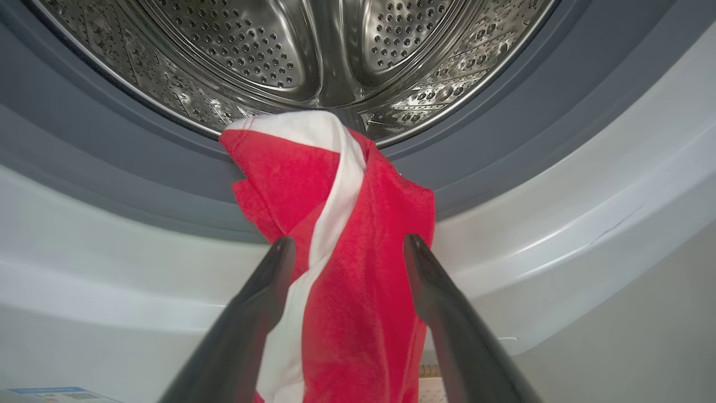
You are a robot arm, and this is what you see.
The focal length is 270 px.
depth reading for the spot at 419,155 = 20.7 cm
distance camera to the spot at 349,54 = 42.1 cm
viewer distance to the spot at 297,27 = 38.5 cm
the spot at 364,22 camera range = 39.7 cm
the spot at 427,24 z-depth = 40.6 cm
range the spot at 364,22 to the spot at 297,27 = 9.9 cm
